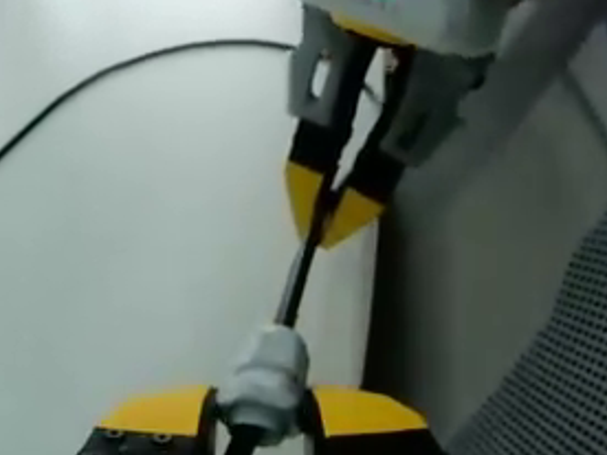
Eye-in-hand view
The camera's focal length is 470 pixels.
Of the point at [333, 273] and the point at [174, 359], the more remote from the camera is the point at [333, 273].
The point at [493, 198] appears at a camera distance of 9.8 inches.
The range from the camera to the point at [3, 113] is 14.6 inches.
From the lens, the point at [588, 69] is about 7.8 inches away.
The point at [236, 9] appears at a camera distance of 22.2 inches.
The distance from the camera to the point at [1, 27] is 20.1 inches.
